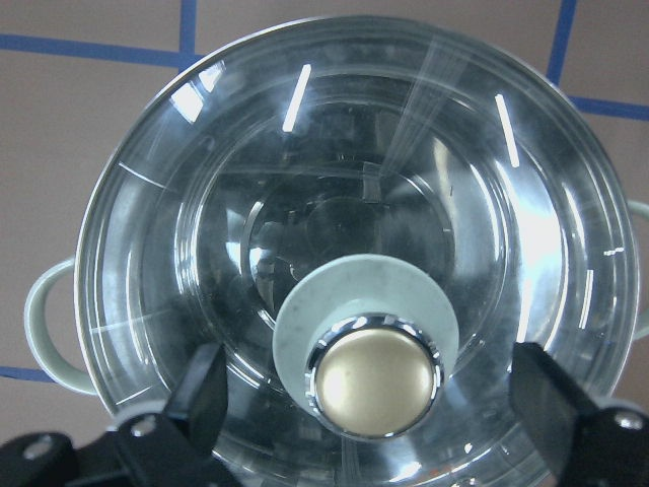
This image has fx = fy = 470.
- hand move to the knob seen at 376,377: right: 0.2 cm, then down: 0.0 cm, then back: 1.4 cm
